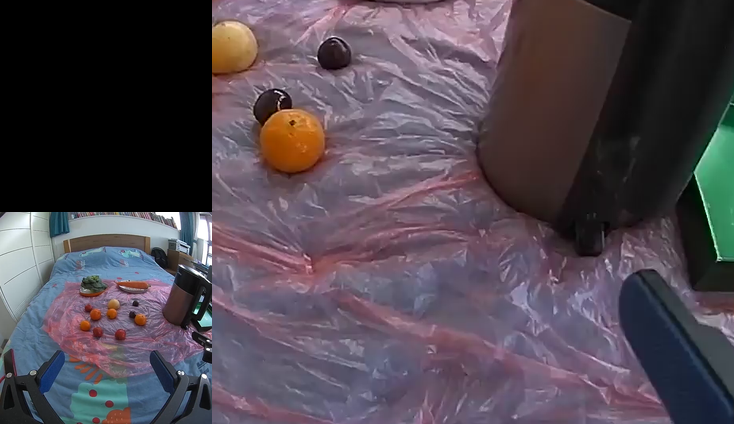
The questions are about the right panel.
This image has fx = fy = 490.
Please report the distance between the lens and the tall kettle at 619,42. Answer in cm.
22.1
What's the camera's distance to the spot at 303,5 (cm)?
43.8
Farther one, the spot at 417,6 or the spot at 253,350?
spot at 417,6
